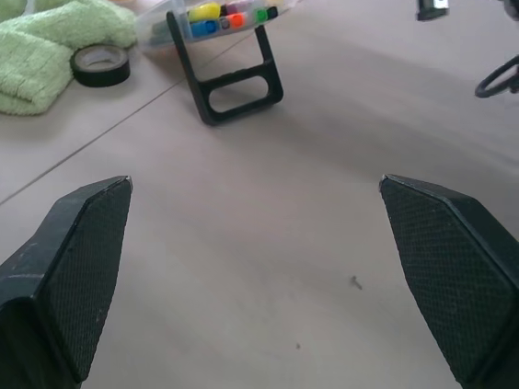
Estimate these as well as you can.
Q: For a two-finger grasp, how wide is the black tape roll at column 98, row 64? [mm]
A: I'd say 49 mm.
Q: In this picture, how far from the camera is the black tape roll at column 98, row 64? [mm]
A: It's 323 mm away.
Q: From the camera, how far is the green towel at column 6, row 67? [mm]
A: The depth is 275 mm.
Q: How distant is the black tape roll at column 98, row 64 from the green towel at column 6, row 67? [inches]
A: Straight line: 2.9 in.
